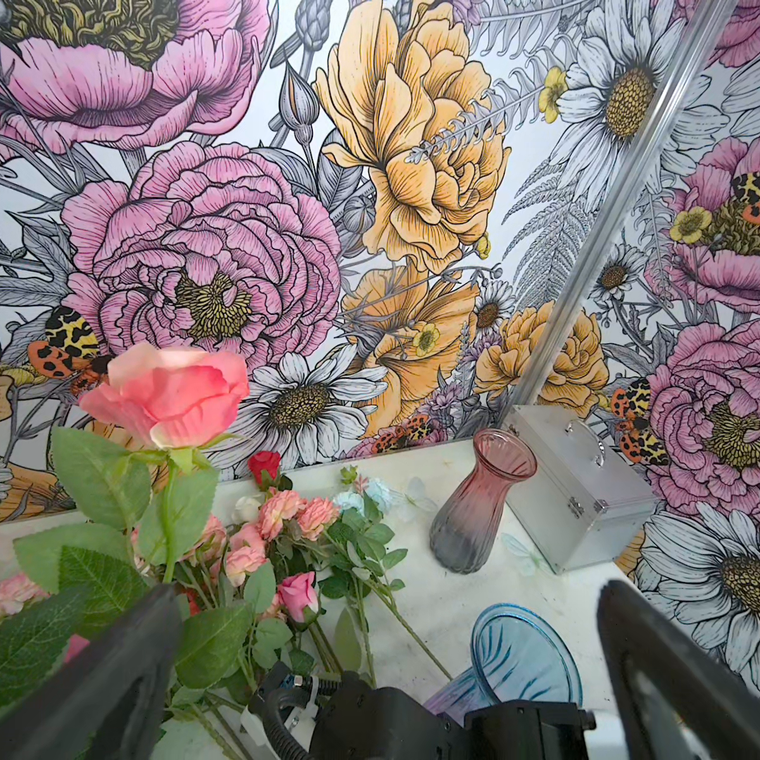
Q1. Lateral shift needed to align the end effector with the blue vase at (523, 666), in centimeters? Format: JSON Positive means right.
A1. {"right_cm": 12.5}

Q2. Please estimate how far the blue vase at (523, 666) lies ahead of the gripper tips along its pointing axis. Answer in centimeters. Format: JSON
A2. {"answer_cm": 18.2}

